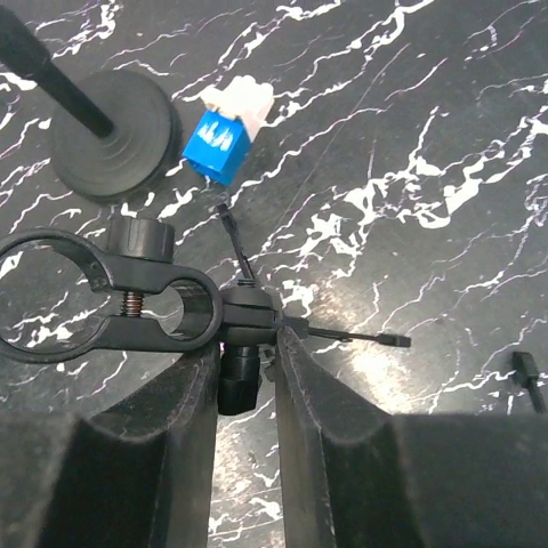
Does dragging the black metal stand @ (x=104, y=156) leftward take it away from the middle of the image?
yes
Would the black metal stand @ (x=104, y=156) get closer to the centre if the camera's view shifted right?
no
